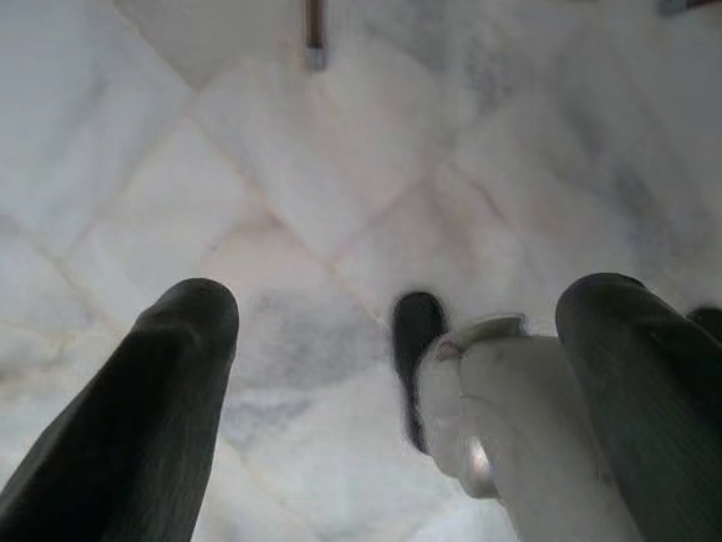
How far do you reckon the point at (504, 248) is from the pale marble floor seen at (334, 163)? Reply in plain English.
Estimated: 228 millimetres.

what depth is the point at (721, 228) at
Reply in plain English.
I'd estimate 597 millimetres.

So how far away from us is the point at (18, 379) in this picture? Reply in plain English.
Around 629 millimetres.

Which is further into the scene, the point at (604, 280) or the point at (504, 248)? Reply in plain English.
Farther: the point at (504, 248)

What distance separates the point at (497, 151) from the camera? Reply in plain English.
Estimated at 605 millimetres.

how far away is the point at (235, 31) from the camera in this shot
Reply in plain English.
619 millimetres or so.

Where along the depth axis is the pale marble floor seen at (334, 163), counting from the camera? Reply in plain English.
About 611 millimetres from the camera.

